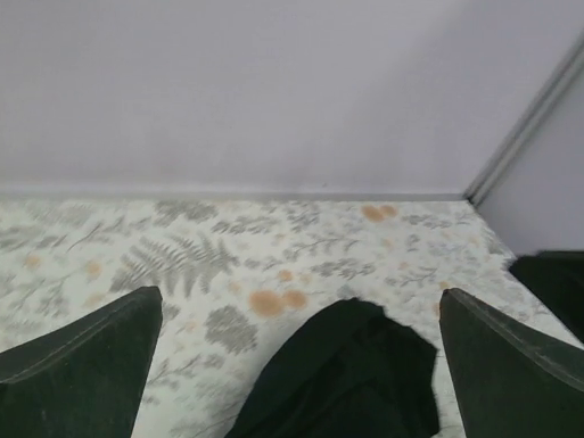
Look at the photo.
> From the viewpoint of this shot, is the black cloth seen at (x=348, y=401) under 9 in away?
No.
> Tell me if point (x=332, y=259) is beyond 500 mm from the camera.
Yes.
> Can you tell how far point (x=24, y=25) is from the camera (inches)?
18.2 in.
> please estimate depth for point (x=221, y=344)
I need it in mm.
505 mm.
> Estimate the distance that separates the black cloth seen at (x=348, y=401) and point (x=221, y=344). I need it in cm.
15.9 cm.
